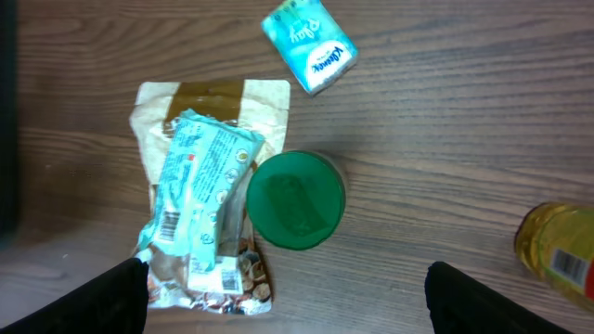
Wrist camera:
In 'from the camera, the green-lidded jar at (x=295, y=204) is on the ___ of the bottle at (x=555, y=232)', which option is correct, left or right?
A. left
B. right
A
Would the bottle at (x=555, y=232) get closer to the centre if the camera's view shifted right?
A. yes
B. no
A
